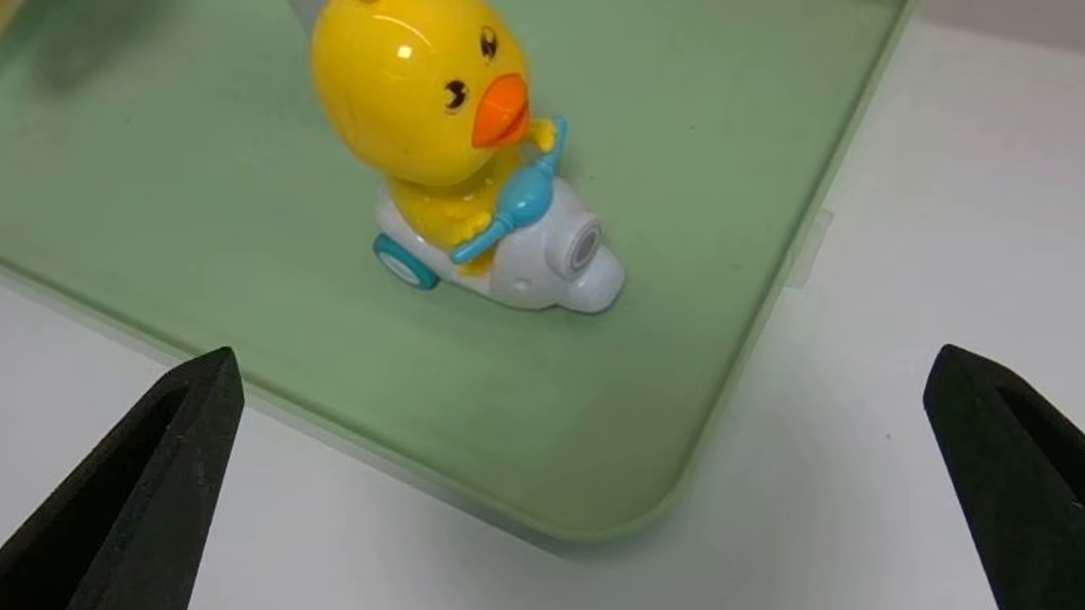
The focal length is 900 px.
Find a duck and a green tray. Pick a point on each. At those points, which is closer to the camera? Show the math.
Duck: pixel (419, 57), depth ≈ 21.9 cm
Green tray: pixel (129, 164), depth ≈ 38.3 cm
Compare the depths: 21.9 < 38.3
Closer to the camera: duck
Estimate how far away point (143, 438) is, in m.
0.100
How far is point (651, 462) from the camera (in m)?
0.281
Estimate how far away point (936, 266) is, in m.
0.284
